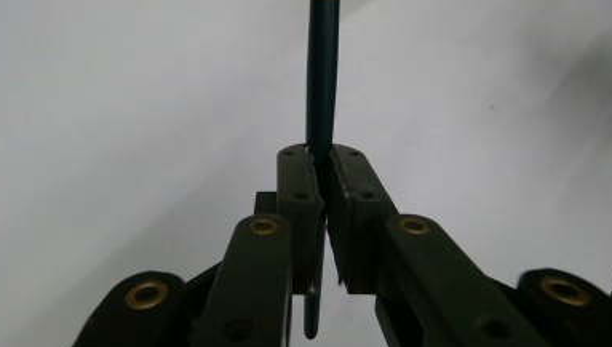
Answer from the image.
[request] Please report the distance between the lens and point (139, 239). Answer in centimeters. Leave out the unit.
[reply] 15.6
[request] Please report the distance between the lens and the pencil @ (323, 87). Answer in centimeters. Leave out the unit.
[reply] 8.3
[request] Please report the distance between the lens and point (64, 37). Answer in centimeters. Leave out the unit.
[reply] 18.1
